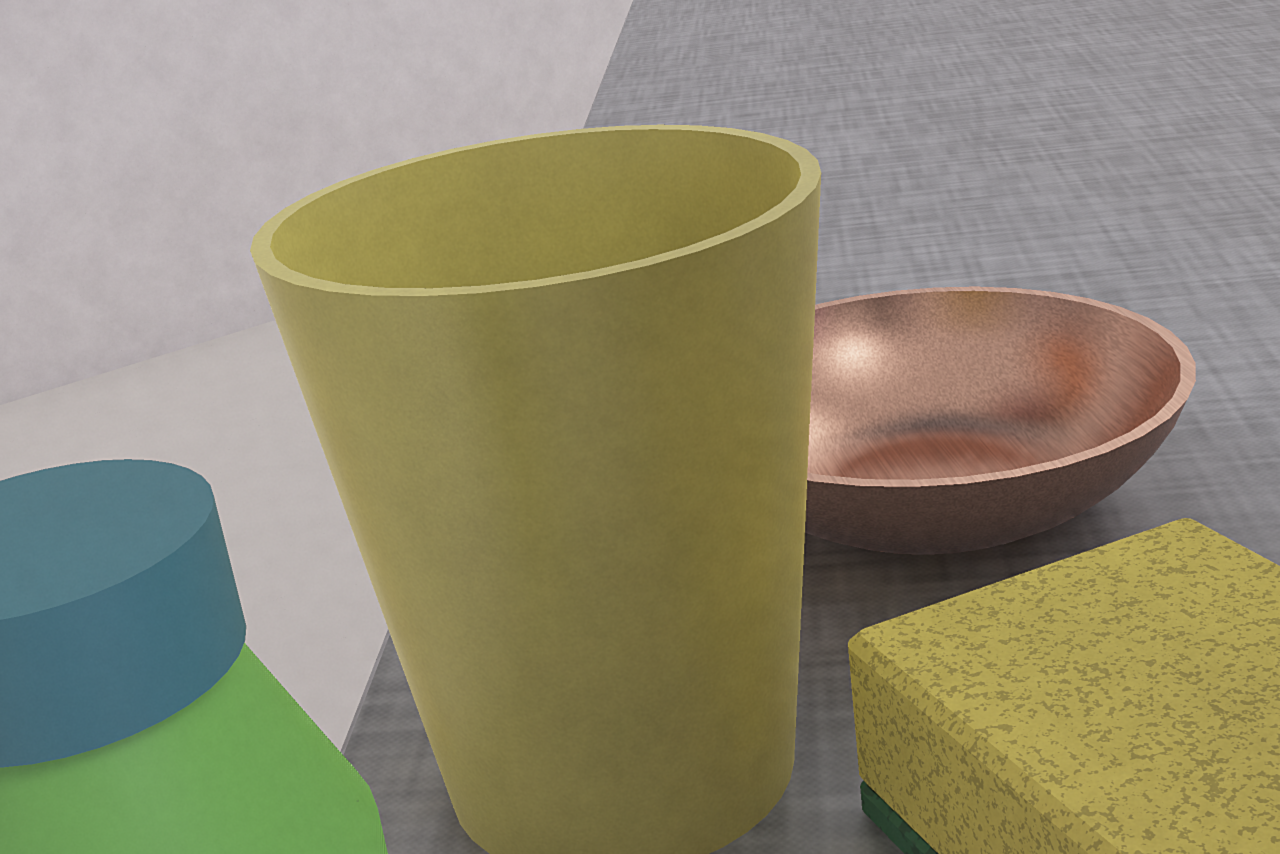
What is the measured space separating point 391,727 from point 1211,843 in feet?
0.54

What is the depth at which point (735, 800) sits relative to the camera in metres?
0.27

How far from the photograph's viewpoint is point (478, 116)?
3481 millimetres

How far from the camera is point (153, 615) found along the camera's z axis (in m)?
0.13

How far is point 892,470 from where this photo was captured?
0.39 m

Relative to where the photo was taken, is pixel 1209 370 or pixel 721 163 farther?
pixel 1209 370

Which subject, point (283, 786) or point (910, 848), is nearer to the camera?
point (283, 786)

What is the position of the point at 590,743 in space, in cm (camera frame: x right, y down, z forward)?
(-0.8, 4.9, 25.6)

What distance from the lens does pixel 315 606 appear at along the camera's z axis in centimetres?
220.0

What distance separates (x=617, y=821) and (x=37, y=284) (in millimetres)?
3025

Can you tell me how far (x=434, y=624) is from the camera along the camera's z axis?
253 mm

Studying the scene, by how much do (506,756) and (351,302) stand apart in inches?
3.14

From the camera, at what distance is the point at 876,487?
31.9 centimetres

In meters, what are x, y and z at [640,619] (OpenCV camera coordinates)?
(0.000, 0.028, 0.245)

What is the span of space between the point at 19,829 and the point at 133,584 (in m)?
0.02

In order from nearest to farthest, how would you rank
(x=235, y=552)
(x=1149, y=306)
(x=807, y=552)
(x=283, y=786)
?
(x=283, y=786)
(x=807, y=552)
(x=1149, y=306)
(x=235, y=552)

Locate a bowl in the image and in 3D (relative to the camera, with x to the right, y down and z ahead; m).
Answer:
(980, 413), at (0.083, -0.003, 0.404)

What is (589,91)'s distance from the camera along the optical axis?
3.62m
